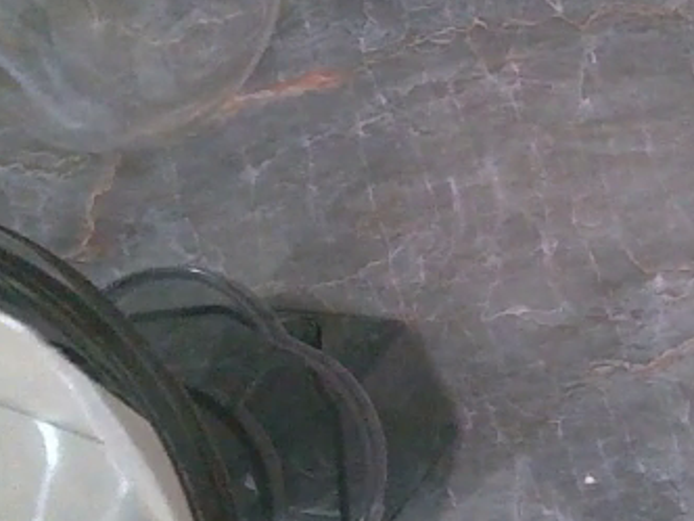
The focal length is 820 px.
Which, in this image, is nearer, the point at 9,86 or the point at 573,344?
the point at 573,344

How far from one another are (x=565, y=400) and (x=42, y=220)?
191 mm

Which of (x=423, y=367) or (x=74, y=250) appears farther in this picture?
(x=74, y=250)

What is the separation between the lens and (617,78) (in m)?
0.247

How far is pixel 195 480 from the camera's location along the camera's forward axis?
9.3cm

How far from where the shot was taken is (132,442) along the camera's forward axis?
0.292ft

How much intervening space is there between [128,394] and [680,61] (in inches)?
8.18

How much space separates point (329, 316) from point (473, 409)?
56 mm

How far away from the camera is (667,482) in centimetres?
23.4

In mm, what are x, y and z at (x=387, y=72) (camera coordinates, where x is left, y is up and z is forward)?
(-14, 61, 269)

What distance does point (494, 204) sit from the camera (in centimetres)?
25.6

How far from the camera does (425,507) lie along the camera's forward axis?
0.256m

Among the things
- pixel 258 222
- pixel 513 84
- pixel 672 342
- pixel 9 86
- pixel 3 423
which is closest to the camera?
pixel 3 423

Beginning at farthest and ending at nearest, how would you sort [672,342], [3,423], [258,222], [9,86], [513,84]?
[9,86] → [258,222] → [513,84] → [672,342] → [3,423]

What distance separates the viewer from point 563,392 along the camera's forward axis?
0.804 feet

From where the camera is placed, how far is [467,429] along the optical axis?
0.254m

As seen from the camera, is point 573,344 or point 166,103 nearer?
point 573,344

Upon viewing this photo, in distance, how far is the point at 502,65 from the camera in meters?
0.258

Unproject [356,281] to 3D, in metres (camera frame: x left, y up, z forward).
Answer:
(-0.004, -0.007, 0.268)

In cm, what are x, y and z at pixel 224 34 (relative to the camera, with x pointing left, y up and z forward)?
(4.0, 7.5, 28.8)

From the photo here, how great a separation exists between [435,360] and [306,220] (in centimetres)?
6.3

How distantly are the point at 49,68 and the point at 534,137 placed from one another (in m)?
0.172

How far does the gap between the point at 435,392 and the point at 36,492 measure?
140 mm
